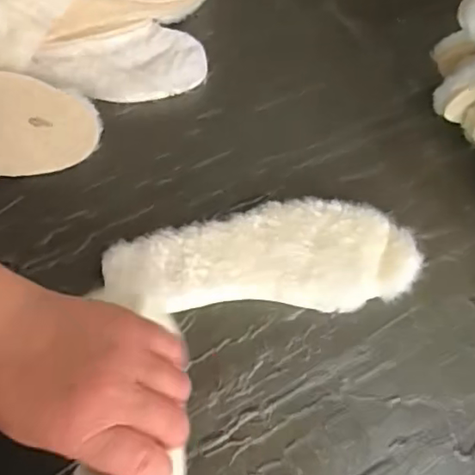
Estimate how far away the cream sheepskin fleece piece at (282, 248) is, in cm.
51.1
